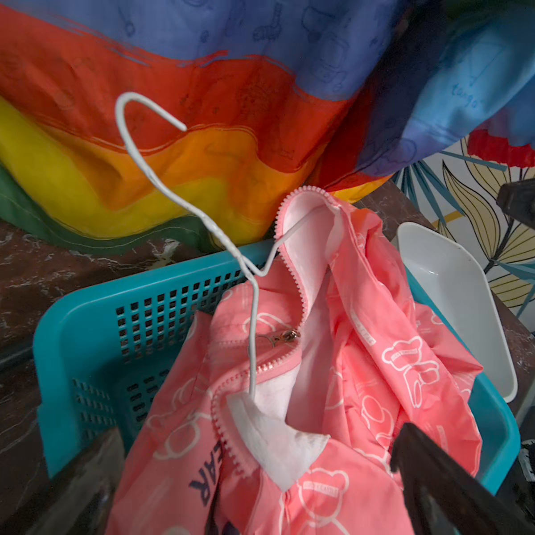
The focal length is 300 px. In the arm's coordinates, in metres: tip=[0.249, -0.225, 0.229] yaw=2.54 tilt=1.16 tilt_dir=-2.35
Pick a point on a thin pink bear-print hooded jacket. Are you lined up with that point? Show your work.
Thin pink bear-print hooded jacket: at (273, 463)
Going straight down, the gripper lands at: (215, 459)
Gap right in the picture: about 0.027 m
Gap up in the picture: about -0.001 m
Picture right, in the arm's axes = (cos(yaw), sin(yaw)) = (cos(2.54), sin(2.54)) = (-0.824, 0.566)
Picture up, in the arm's axes = (-sin(yaw), cos(yaw)) = (-0.566, -0.824)
Move = gap right * picture right + gap up * picture up = 0.027 * (-0.824, 0.566) + (-0.001) * (-0.566, -0.824) = (-0.022, 0.016) m
New position = tip + move = (0.249, -0.225) + (-0.022, 0.016) = (0.227, -0.209) m
Length of the move = sqrt((-0.022)^2 + 0.016^2) = 0.027 m
Lined up (within 0.02 m)? 0.027 >= 0.02, so no
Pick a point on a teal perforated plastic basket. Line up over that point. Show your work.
Teal perforated plastic basket: at (110, 335)
Going straight down, the gripper lands at: (215, 459)
Gap right in the picture: about -0.069 m
Gap up in the picture: about 0.088 m
Picture right, in the arm's axes = (cos(yaw), sin(yaw)) = (cos(2.54), sin(2.54)) = (-0.824, 0.566)
Picture up, in the arm's axes = (-sin(yaw), cos(yaw)) = (-0.566, -0.824)
Move = gap right * picture right + gap up * picture up = -0.069 * (-0.824, 0.566) + 0.088 * (-0.566, -0.824) = (0.007, -0.112) m
New position = tip + move = (0.249, -0.225) + (0.007, -0.112) = (0.256, -0.337) m
Length of the move = sqrt(0.007^2 + (-0.112)^2) = 0.112 m
Lined up to begin with (within 0.02 m)? 0.112 >= 0.02, so no
